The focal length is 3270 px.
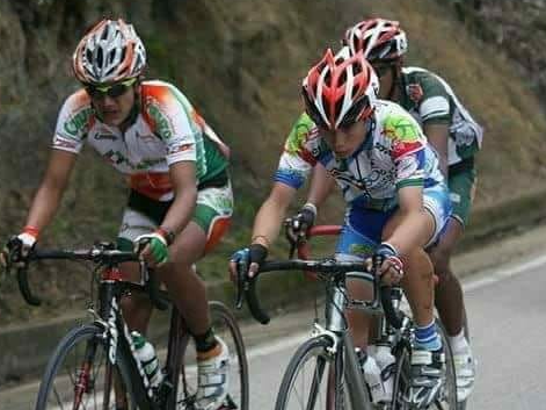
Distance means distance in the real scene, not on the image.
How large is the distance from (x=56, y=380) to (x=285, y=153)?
1.63m

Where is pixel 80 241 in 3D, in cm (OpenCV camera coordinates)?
(-132, 25, 2243)

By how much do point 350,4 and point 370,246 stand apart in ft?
65.9

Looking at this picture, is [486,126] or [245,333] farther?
[486,126]

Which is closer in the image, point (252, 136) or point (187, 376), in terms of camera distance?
point (187, 376)

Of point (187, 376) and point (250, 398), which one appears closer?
point (187, 376)

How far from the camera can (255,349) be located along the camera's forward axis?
65.1ft

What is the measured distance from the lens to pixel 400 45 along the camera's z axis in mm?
14642

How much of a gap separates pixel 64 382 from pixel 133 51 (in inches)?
53.5

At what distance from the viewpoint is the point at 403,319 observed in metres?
13.4

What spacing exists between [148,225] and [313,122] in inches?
62.5

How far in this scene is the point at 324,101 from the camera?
38.8ft

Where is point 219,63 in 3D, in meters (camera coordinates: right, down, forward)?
(-0.47, -1.24, 28.63)

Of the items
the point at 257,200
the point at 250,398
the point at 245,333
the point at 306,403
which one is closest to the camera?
the point at 306,403

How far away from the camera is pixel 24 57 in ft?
79.4

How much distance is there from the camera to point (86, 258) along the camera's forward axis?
12.0 metres

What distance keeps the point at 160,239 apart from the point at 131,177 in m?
1.60

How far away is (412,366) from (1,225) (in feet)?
27.9

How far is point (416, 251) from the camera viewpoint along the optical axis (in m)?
12.9

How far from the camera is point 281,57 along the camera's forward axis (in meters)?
30.5

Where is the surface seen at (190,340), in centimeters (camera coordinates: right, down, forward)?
(-37, 61, 1479)

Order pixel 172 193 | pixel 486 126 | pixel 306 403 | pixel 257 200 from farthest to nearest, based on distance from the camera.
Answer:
pixel 486 126, pixel 257 200, pixel 172 193, pixel 306 403

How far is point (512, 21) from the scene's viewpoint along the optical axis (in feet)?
130
